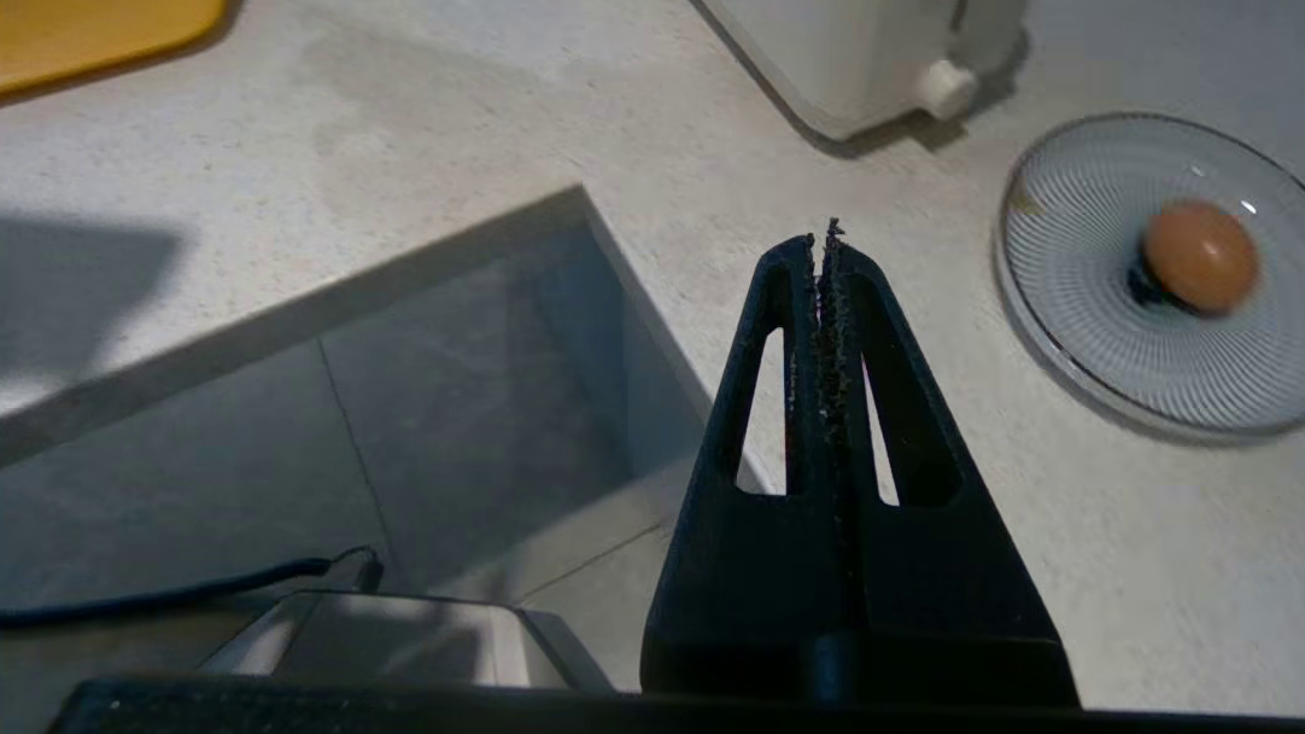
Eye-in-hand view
(1) Jaw opening for the egg at pixel (1199, 256)?
A. 9.3cm
B. 5.6cm
Solution: B
(2) Need depth of the egg at pixel (1199, 256) from the camera.
A. 68.8cm
B. 36.0cm
Solution: B
